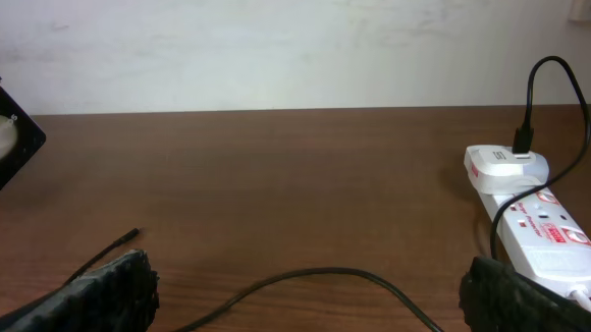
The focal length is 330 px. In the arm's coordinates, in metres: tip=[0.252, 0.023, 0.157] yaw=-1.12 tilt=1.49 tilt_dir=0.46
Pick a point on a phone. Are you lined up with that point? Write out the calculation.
Phone: at (4, 140)
Going straight down, the gripper lands: below the picture
Error right in the picture ~ -0.271 m
Error up in the picture ~ 0.182 m
Picture right, in the arm's axes = (cos(yaw), sin(yaw)) = (cos(-1.12), sin(-1.12)) = (0.436, -0.900)
Picture up, in the arm's axes = (-sin(yaw), cos(yaw)) = (0.900, 0.436)
Move = error right * picture right + error up * picture up = -0.271 * (0.436, -0.900) + 0.182 * (0.900, 0.436) = (0.046, 0.323) m
Goal = tip + move = (0.252, 0.023) + (0.046, 0.323) = (0.298, 0.346) m
Distance to move = sqrt(0.046**2 + 0.323**2) = 0.326 m
Lined up (within 0.02 m)? 0.326 >= 0.02, so no
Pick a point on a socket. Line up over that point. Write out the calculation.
Socket: at (544, 235)
Going straight down, the gripper lands: below the picture
Error right in the picture ~ 0.191 m
Error up in the picture ~ 0.147 m
Picture right, in the arm's axes = (cos(yaw), sin(yaw)) = (cos(-1.12), sin(-1.12)) = (0.436, -0.900)
Picture up, in the arm's axes = (-sin(yaw), cos(yaw)) = (0.900, 0.436)
Move = error right * picture right + error up * picture up = 0.191 * (0.436, -0.900) + 0.147 * (0.900, 0.436) = (0.216, -0.108) m
Goal = tip + move = (0.252, 0.023) + (0.216, -0.108) = (0.468, -0.085) m
Distance to move = sqrt(0.216**2 + (-0.108)**2) = 0.241 m
Already lined up (within 0.02 m)? 0.241 >= 0.02, so no
